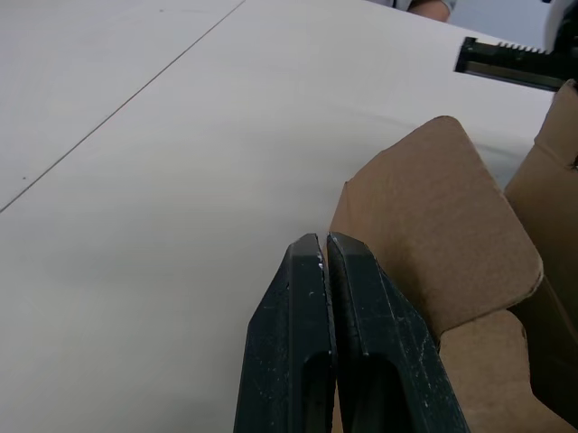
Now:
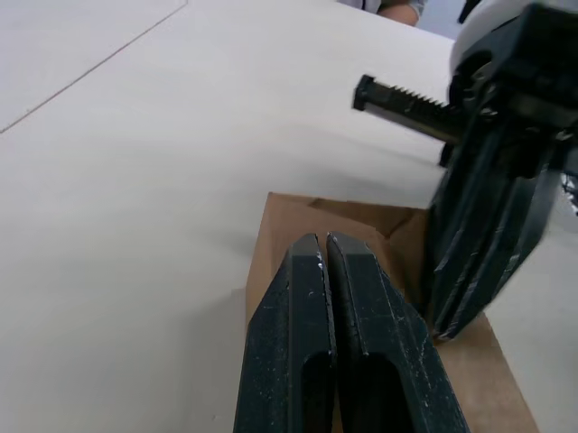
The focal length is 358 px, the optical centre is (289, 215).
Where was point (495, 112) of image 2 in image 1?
out of view
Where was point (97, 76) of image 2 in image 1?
[182, 61]
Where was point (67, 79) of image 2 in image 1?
[158, 64]
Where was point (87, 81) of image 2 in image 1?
[175, 65]
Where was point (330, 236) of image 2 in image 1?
on the gripper
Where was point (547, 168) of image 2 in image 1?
out of view
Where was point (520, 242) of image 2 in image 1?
moved
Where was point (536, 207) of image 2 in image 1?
out of view
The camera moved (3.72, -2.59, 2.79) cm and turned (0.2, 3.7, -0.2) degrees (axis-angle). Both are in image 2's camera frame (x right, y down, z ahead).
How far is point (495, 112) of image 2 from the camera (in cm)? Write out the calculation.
Same point in image 1: out of view, so can't triangulate
Depth ≈ 11.2 cm
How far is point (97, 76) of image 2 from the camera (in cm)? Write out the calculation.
Same point in image 1: (182, 61)
Lens distortion: small
Without the rotation = (182, 61) rotated by (-0.2, -3.7, 0.2) degrees = (157, 59)
Parallax in x = 157 - 97 = 60 px
Pixels from centre = 157 - 289 = -132 px
Depth = (focal length * move right - pixels from centre * move ahead) / parallax = (358 * 3.72 - (-132) * 2.79) / 60 = (1331.76 - (-368.28)) / 60 = 1700.04 / 60 = 28.3 cm
